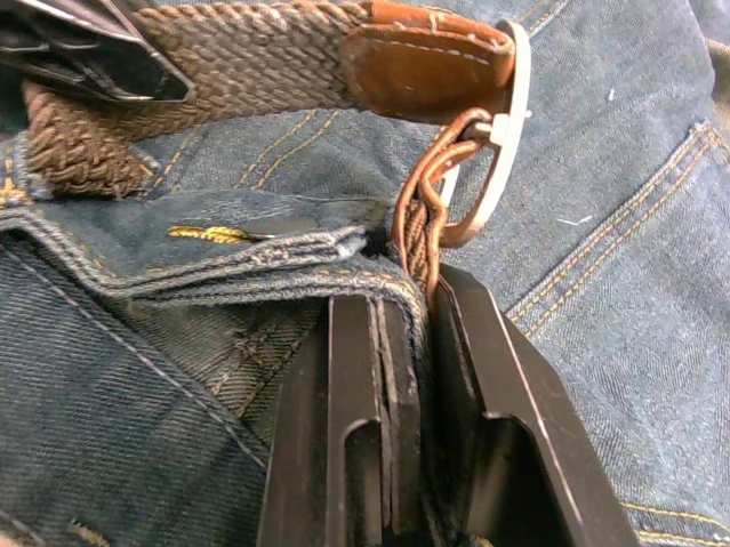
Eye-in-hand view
What is the depth value of point (89, 233), in m? Tell me briefly.
Looks like 0.086 metres.
Next: depth of point (554, 128) minus depth of point (153, 496). [m] Tell me briefly.
0.089 metres, approximately.
Can you estimate how far point (65, 443) is from point (153, 496), in m? Tell me briefly.
It comes to 0.020 metres.
Tell me the distance from the viewpoint to point (25, 173). [m] Tell me briefly.
Point (25, 173) sits about 0.095 metres away.
Looking at this photo, would you say point (65, 443) is nearer to the camera than point (514, 351)? Write 1 for yes and 0 for no.
0
How far off is point (454, 17) from whoever took this picture, in m? Tell me briefly.
Depth: 0.079 metres.
